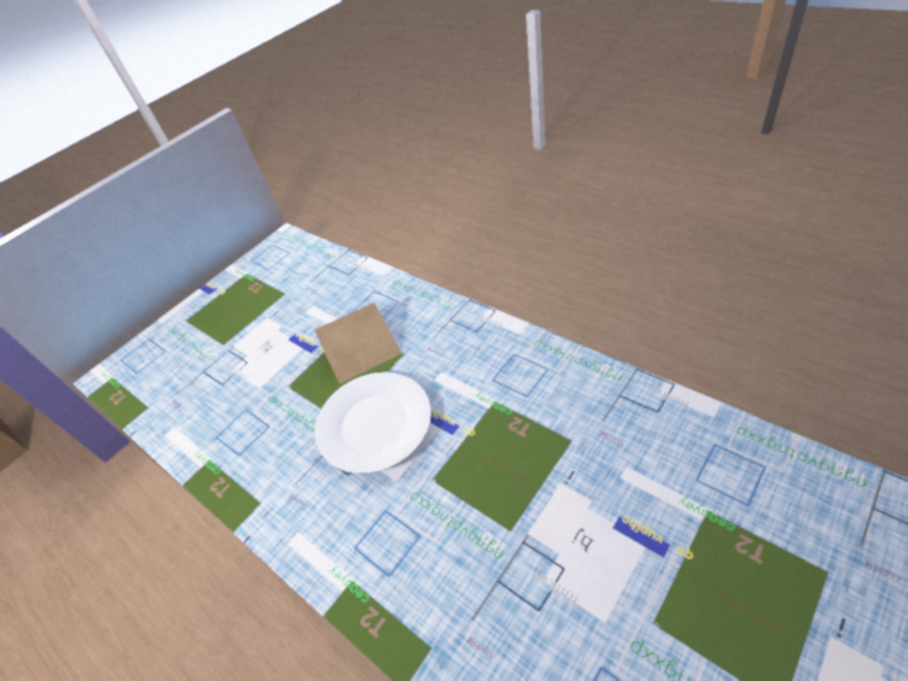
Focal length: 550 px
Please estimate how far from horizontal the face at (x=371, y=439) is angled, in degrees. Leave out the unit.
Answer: 0
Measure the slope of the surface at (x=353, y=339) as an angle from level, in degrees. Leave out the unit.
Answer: 20
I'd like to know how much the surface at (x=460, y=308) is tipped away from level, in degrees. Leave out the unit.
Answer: 0
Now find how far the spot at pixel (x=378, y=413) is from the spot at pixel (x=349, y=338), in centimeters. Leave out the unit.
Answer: 18
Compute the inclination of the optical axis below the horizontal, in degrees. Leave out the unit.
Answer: 47
